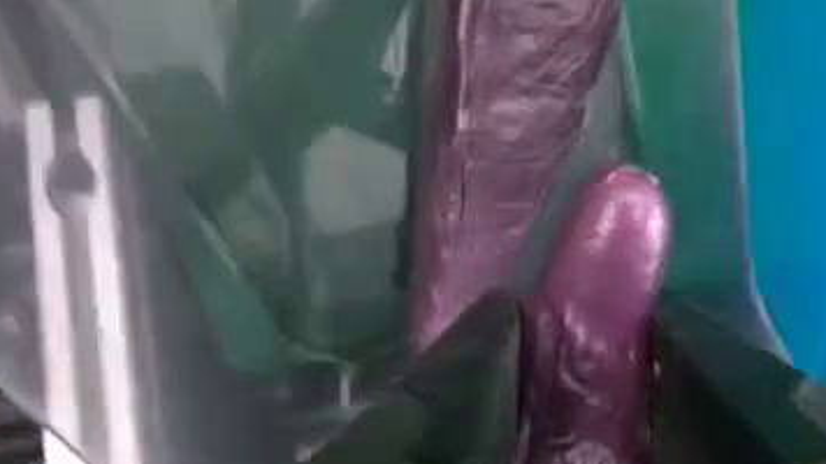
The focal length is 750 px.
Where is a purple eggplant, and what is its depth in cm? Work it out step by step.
Pixel: (585, 344)
Edge pixels: (525, 384), (645, 394)
Span in the image = sqrt((645 - 525)^2 + (394 - 384)^2) = 120 px
True span ≈ 1.4 cm
Depth = focal length * true span / span in the image = 750 * 1.4 / 120 = 8.8 cm
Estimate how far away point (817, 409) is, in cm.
6.6
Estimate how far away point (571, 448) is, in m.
0.087
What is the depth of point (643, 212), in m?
0.084
